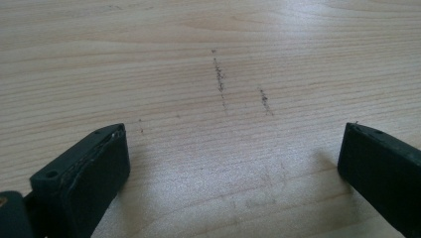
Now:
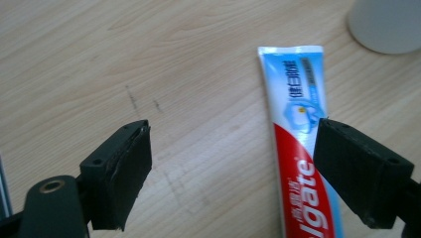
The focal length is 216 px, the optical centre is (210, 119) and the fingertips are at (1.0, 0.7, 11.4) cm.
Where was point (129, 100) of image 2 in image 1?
[213, 74]
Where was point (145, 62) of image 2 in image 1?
[253, 28]
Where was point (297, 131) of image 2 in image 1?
out of view
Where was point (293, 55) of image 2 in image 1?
out of view
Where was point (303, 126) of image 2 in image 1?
out of view
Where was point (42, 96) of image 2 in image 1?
[65, 21]
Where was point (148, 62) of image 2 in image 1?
[258, 29]
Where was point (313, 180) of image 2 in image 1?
out of view
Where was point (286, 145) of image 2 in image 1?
out of view
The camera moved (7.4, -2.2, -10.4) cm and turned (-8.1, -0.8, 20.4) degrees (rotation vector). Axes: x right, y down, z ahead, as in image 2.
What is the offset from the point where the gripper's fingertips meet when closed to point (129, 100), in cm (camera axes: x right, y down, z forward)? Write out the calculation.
Match in image 1: (213, 74)
Lens distortion: small
Corrected for the turn = (213, 74) rotated by (8.1, 0.8, -20.4) degrees = (194, 43)
Disparity in x = 194 − 129 = 65 px
Pixels from centre = 194 − 210 = -16 px
Depth = (focal length × move right − pixels from centre × move ahead) ÷ disparity = (216 × 7.4 − (-16) × (-10.4)) ÷ 65 = (1598.4 − 166.4) ÷ 65 = 1432 ÷ 65 = 22.0 cm
Right of the camera = (x − centre x) × depth ÷ focal length = (129 − 210) × 22.0 ÷ 216 = -8.2 cm
Down from the camera = (y − centre y) × depth ÷ focal length = (100 − 119) × 22.0 ÷ 216 = -1.9 cm
Offset = (right, down, depth) − fingertips = (-8.2, -1.9, 22.0) − (1.0, 0.7, 11.4) = (-9.2, -2.6, 10.6) cm
Between the fingers? no
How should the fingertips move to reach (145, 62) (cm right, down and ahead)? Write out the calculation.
Match in image 1: (253, 28)
Lens distortion: small
Corrected for the turn = (253, 28) rotated by (8.1, 0.8, -20.4) degrees = (217, -21)
Disparity in y = -21 − 62 = -83 px
Pixels from centre = -21 − 119 = -140 px
Depth = (focal length × move down − pixels from centre × move ahead) ÷ disparity = (216 × (-2.2) − (-140) × (-10.4)) ÷ (-83) = (-475.2 − 1456) ÷ (-83) = -1931.2 ÷ (-83) = 23.3 cm
Right of the camera = (x − centre x) × depth ÷ focal length = (145 − 210) × 23.3 ÷ 216 = -7.0 cm
Down from the camera = (y − centre y) × depth ÷ focal length = (62 − 119) × 23.3 ÷ 216 = -6.1 cm
Offset = (right, down, depth) − fingertips = (-7.0, -6.1, 23.3) − (1.0, 0.7, 11.4) = (-8.0, -6.8, 11.9) cm
Between the fingers? no
